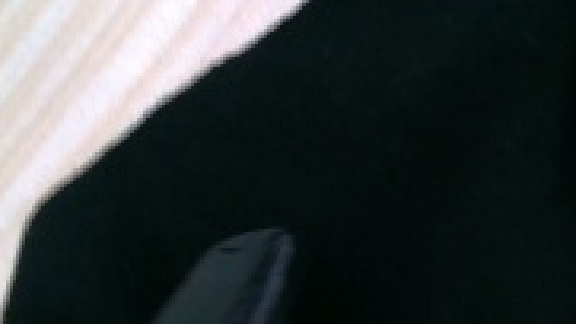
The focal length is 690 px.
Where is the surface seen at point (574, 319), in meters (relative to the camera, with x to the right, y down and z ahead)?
(0.041, 0.022, 0.092)

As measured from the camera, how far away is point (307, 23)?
131 millimetres

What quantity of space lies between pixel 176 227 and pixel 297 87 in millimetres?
31

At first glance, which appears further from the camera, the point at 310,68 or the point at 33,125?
the point at 33,125

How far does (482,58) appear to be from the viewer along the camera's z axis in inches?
4.46

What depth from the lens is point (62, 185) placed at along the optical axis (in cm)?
13.5

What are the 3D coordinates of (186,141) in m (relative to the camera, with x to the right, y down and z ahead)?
(-0.016, -0.003, 0.120)

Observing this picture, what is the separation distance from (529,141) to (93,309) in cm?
7.1

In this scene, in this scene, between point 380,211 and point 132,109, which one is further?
point 132,109

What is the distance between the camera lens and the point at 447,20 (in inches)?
4.75

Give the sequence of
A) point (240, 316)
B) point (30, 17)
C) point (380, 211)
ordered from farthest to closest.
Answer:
point (30, 17) → point (380, 211) → point (240, 316)

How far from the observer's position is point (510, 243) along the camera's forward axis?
98mm

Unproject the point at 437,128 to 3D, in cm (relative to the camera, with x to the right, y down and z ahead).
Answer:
(2.4, -0.5, 10.9)

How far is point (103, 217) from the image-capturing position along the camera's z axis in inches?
4.52

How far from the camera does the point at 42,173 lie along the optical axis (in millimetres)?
139

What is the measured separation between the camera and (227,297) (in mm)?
79

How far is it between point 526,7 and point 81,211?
81 mm

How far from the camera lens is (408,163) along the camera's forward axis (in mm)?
106

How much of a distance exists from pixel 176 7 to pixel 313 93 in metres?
0.045

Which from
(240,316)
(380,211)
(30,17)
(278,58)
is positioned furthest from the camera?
(30,17)

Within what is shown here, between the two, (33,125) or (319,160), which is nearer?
(319,160)

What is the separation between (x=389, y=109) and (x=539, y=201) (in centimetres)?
2.8

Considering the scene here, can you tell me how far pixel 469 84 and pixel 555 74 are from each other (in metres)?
0.014
